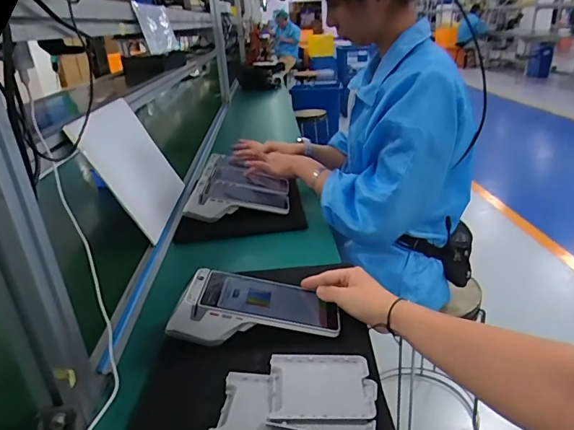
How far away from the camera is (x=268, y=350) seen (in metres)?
0.521

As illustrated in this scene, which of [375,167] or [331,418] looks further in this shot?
[375,167]

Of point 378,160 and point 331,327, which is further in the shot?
point 378,160

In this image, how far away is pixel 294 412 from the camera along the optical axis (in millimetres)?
416

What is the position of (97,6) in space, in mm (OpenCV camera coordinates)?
(-333, -367, 816)

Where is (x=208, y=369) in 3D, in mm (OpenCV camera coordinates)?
(-87, 173, 506)

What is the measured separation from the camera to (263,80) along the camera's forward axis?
256.9cm

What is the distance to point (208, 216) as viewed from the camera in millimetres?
869

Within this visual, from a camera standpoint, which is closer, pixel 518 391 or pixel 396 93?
pixel 518 391

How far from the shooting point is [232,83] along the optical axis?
238.5 centimetres

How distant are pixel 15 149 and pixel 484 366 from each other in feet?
1.431

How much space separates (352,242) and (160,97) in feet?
5.791

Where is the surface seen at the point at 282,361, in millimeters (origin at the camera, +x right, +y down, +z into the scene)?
(-4, 153, 470)

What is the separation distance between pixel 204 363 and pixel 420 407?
0.939 m

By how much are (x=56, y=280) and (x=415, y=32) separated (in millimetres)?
683

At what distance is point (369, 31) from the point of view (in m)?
0.901

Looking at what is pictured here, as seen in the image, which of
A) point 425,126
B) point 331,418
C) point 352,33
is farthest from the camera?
point 352,33

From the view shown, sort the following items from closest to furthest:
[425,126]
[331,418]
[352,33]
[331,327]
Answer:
1. [331,418]
2. [331,327]
3. [425,126]
4. [352,33]

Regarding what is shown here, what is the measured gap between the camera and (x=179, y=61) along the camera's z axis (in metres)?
1.609

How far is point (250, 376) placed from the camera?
1.548 feet

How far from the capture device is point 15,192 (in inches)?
14.66

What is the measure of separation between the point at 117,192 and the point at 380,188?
453 millimetres

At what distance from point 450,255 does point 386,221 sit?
23.5cm
